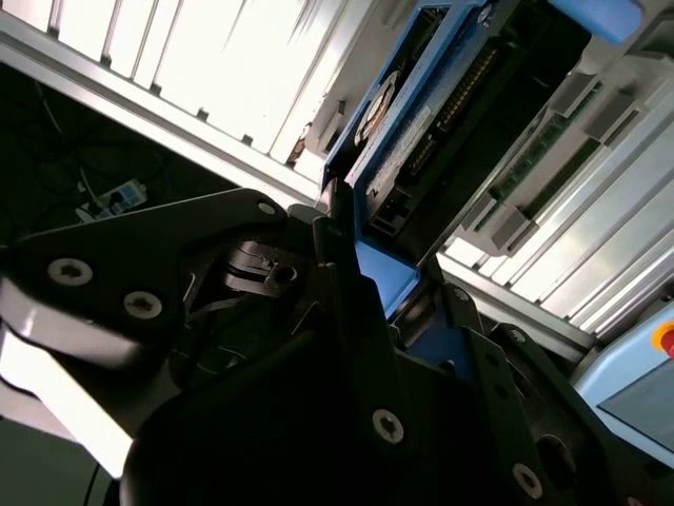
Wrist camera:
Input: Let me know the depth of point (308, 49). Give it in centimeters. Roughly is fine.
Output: 31
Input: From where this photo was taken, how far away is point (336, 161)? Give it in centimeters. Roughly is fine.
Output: 21
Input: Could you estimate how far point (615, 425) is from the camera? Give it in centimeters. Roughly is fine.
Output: 45
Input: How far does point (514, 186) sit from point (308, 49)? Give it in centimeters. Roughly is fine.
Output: 19
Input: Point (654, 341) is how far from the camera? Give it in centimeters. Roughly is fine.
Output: 39
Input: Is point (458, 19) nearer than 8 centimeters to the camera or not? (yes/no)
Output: No
